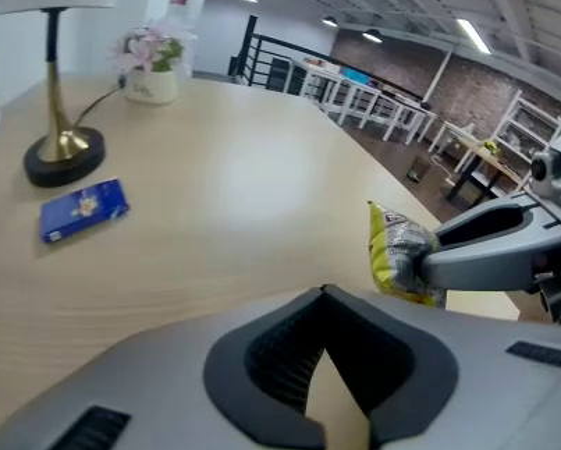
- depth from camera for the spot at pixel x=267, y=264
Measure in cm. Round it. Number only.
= 23
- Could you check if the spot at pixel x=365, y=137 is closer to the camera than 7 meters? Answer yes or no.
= Yes.
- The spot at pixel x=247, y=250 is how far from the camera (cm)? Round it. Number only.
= 24
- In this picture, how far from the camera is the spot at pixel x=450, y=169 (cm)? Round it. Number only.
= 300
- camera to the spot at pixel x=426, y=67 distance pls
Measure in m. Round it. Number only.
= 3.42
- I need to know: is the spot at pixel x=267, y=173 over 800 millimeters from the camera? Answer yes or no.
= No.
